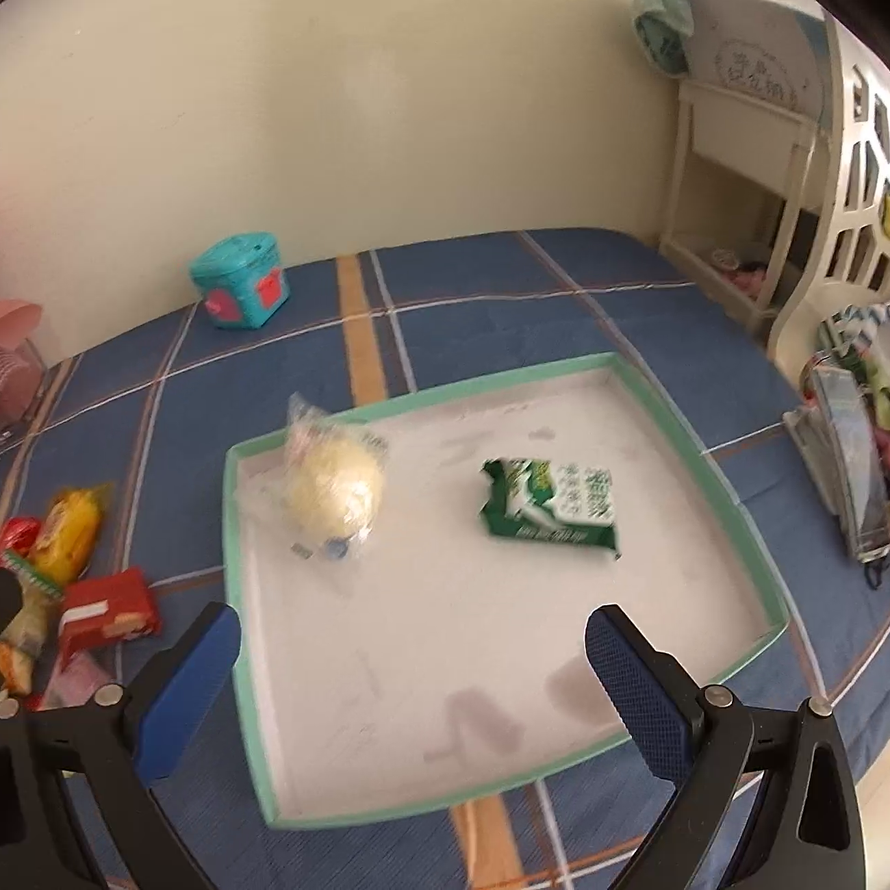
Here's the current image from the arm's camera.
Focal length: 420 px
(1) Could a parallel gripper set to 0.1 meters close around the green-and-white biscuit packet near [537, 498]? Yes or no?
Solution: Yes
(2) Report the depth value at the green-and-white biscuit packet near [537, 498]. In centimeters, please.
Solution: Approx. 22.2 centimeters
